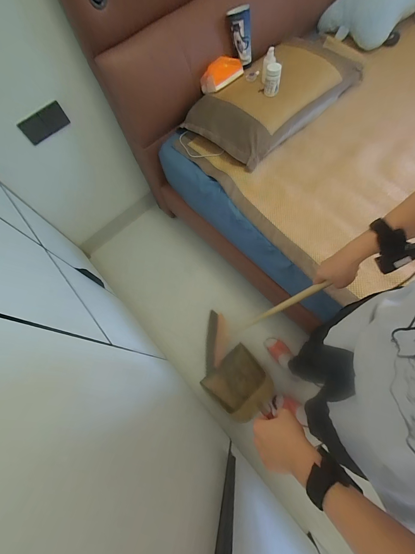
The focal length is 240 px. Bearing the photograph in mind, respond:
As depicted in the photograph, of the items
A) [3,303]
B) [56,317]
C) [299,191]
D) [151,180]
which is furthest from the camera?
[151,180]

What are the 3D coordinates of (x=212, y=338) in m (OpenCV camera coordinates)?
(0.024, 0.306, 1.227)

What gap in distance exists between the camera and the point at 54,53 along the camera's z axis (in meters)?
0.95

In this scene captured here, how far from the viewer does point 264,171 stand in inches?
35.65

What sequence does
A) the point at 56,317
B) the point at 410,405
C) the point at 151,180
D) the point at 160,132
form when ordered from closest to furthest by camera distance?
the point at 410,405 < the point at 56,317 < the point at 160,132 < the point at 151,180

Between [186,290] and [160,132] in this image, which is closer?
[160,132]

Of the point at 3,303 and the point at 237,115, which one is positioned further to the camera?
the point at 237,115

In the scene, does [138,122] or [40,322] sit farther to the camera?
[138,122]

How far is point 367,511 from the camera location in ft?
0.94

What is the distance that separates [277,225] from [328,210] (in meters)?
0.19

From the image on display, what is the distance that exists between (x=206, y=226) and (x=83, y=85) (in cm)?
80.5

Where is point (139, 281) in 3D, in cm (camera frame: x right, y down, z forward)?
(-43.1, 2.6, 155.8)

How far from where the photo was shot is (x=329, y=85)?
1016mm

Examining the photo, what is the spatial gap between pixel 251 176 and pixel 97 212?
1034mm

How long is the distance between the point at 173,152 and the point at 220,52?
1.556 ft

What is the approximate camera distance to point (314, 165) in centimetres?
93.4

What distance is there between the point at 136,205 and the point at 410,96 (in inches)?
56.38

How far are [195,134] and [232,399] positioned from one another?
3.957 ft

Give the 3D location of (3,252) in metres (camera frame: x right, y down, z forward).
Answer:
(-0.563, -0.068, 0.674)

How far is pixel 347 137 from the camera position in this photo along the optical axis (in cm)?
97.6

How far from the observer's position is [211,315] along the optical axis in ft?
4.15

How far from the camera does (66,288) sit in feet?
2.56

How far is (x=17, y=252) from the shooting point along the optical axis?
2.299 feet
